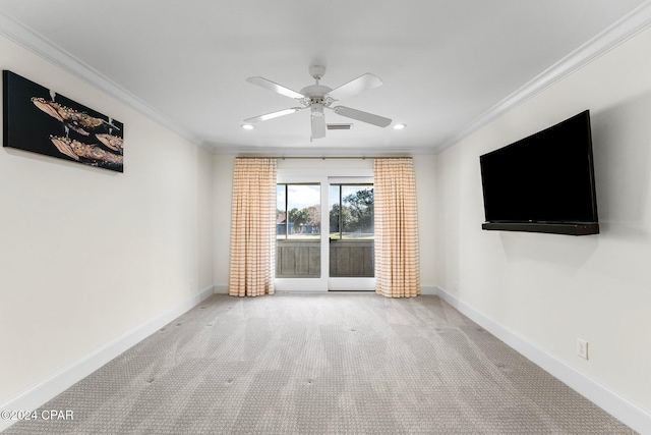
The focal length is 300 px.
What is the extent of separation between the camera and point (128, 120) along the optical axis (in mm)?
2885

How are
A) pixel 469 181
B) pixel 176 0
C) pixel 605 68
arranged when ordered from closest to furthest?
pixel 176 0 < pixel 605 68 < pixel 469 181

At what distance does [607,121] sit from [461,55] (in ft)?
3.43

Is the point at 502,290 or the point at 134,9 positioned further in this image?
the point at 502,290

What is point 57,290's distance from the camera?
2.13 metres

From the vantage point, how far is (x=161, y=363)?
2.60m

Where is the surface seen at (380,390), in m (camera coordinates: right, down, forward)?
(0.41, 1.28, 2.21)

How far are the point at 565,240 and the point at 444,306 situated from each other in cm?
226

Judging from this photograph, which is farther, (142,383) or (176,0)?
(142,383)

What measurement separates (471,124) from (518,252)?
64.2 inches

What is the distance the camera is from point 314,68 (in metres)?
2.23

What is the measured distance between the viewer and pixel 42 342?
2.02m

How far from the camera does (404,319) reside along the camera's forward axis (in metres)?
3.74

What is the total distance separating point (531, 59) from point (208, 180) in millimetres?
4287

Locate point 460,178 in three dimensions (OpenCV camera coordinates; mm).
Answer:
(1833, -526, 4070)

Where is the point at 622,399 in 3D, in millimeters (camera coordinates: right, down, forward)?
(1858, 1141, 1875)

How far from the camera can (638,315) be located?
179cm

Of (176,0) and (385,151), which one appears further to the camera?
(385,151)

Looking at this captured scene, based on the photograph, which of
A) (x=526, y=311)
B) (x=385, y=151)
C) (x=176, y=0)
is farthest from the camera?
(x=385, y=151)

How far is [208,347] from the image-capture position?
292 cm

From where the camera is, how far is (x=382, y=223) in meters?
4.83

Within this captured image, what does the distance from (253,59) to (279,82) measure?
0.37 metres

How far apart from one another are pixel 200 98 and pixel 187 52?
83 centimetres
